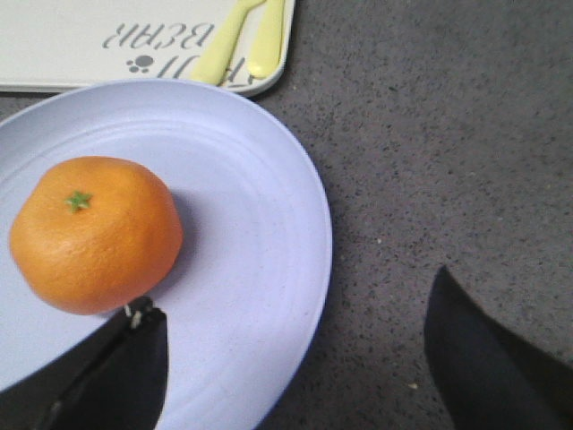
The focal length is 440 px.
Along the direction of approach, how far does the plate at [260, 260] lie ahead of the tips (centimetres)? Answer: 10.8 centimetres
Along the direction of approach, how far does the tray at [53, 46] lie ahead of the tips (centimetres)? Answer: 26.2 centimetres
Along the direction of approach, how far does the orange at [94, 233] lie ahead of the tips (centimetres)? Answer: 6.6 centimetres
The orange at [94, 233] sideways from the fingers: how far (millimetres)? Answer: Left 80 millimetres
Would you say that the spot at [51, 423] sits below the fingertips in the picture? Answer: Yes
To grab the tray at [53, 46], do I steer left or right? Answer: Left
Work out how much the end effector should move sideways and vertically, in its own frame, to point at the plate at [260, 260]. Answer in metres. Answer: Left 0.016 metres, down 0.037 metres
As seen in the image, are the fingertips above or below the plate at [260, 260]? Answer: Below
